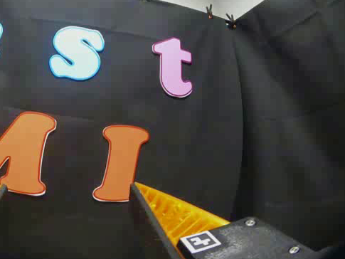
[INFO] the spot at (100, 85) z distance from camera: 80 cm.
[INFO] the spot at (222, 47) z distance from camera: 106 cm.
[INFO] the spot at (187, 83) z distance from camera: 97 cm.
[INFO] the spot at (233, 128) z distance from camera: 97 cm.
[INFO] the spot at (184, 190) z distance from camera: 86 cm.
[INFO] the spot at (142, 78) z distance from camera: 89 cm.
